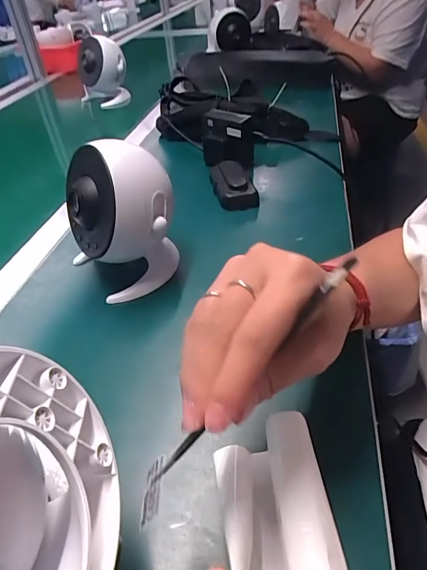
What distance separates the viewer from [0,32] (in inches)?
69.54

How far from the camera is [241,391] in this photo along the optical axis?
6.84 inches

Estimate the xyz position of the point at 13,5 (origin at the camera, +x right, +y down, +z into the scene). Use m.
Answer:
(-0.547, -0.761, 1.101)

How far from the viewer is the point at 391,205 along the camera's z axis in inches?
74.10

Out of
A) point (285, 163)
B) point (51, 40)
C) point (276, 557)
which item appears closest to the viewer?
point (276, 557)

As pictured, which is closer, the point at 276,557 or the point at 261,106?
the point at 276,557

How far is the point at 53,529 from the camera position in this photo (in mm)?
207

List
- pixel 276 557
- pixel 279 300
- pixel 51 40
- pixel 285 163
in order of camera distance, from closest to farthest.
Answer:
1. pixel 279 300
2. pixel 276 557
3. pixel 285 163
4. pixel 51 40

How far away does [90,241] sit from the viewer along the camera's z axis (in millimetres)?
390

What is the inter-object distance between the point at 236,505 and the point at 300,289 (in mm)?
123

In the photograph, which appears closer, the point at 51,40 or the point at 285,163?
the point at 285,163

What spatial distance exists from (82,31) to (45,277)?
117.5cm

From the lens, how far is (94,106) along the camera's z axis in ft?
3.412

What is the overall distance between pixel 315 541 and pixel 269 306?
122 millimetres

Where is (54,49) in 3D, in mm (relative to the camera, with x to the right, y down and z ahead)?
(-454, -672, 1153)

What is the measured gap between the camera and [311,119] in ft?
2.747

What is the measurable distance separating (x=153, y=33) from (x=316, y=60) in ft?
4.239

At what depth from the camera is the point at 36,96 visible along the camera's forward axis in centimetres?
115.0

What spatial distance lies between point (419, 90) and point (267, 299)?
1432 mm

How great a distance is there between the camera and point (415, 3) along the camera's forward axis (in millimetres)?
1101

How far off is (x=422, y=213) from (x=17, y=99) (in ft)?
3.595

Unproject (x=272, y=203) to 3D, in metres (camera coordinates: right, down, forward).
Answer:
(0.078, -0.108, 0.537)

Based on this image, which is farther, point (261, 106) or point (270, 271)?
point (261, 106)
